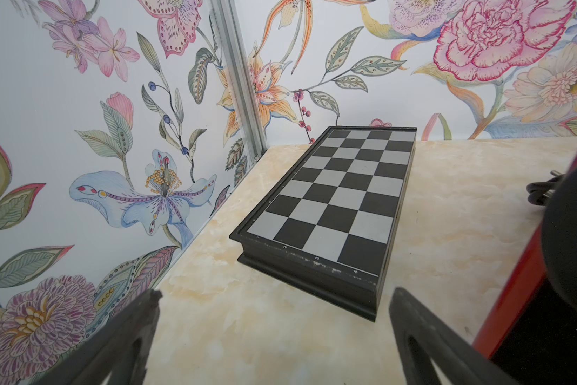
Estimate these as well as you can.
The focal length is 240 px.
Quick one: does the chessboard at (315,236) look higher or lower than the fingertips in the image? higher
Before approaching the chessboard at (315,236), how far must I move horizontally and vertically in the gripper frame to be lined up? right 4.1 cm / down 8.0 cm
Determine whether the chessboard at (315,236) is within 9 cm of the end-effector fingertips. no
